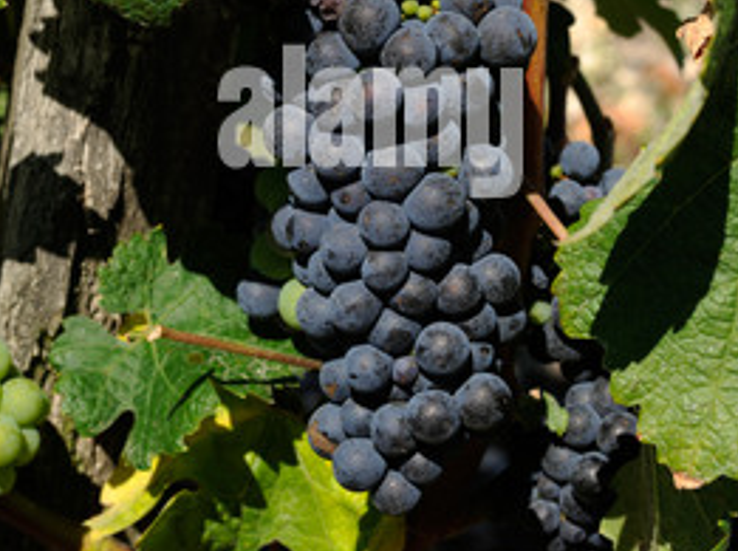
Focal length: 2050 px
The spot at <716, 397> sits 485 mm from the camera.
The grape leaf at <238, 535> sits 577 mm from the camera.
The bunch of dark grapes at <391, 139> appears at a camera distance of 488 mm.
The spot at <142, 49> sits 581 mm from the camera.
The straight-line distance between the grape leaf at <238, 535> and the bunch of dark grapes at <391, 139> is 148 mm.
